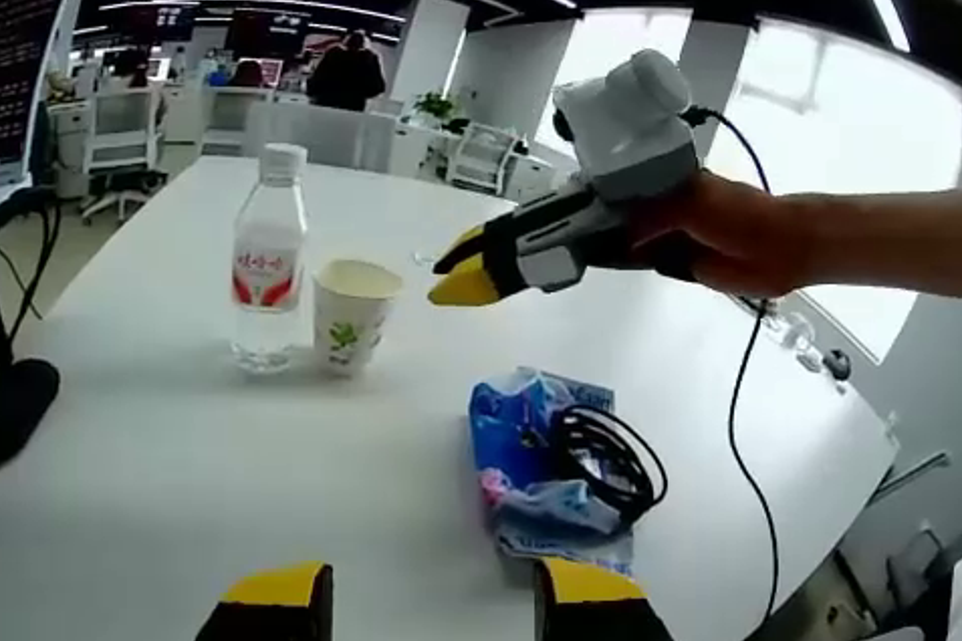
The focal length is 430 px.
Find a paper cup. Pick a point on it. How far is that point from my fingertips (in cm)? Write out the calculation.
Where the fingertips would meet: pixel (426, 544), depth ~ 12.4 cm
Paper cup: pixel (343, 327), depth ~ 31.4 cm
Ahead = object depth - fingertip depth = 31.4 - 12.4 = 19.0 cm
Right of the fingertips ~ -6.6 cm
Down from the fingertips ~ -9.0 cm
Distance = sqrt(ahead**2 + right**2 + down**2) = sqrt(19.0**2 + (-6.6)**2 + (-9.0)**2) = 22.0 cm
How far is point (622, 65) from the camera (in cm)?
15.0
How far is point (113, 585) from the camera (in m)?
0.157
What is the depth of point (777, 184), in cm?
180.0
